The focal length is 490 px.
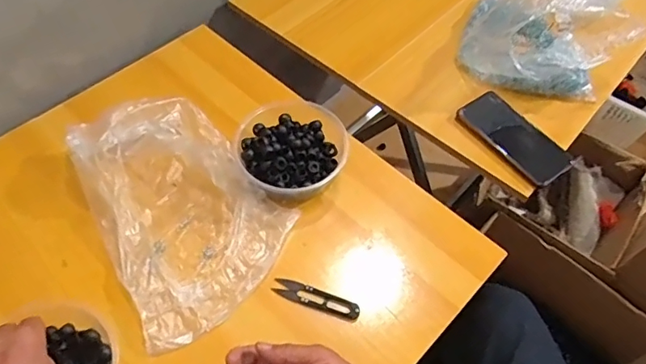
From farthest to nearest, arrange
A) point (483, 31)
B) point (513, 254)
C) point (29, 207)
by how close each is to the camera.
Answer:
point (513, 254) → point (483, 31) → point (29, 207)

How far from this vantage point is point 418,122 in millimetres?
725

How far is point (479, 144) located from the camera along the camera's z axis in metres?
0.699

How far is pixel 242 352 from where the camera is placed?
478 mm

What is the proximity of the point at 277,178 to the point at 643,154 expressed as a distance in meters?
1.297

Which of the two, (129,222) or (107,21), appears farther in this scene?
(107,21)

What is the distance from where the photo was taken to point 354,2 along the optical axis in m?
0.997

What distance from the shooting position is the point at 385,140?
131.4 centimetres

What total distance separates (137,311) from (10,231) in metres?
0.210

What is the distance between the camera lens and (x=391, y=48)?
3.394 ft

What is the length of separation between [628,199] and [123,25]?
103.5cm

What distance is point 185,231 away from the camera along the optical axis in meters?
0.609

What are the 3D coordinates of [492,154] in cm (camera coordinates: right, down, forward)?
(23.7, -3.9, 68.7)

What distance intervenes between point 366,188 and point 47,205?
1.344 ft

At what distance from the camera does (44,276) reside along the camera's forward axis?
22.61 inches

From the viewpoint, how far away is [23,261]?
0.585 metres

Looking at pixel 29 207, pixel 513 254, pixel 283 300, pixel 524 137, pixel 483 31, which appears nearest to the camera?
pixel 283 300

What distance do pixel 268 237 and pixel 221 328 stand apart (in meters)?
0.122

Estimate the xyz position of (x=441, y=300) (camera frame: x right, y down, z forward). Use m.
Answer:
(0.138, 0.137, 0.567)

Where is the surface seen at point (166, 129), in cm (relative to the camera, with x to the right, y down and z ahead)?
(-20.6, -7.0, 65.5)

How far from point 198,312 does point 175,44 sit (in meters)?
0.460

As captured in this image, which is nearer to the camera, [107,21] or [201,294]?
[201,294]

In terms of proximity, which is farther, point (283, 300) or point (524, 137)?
point (524, 137)
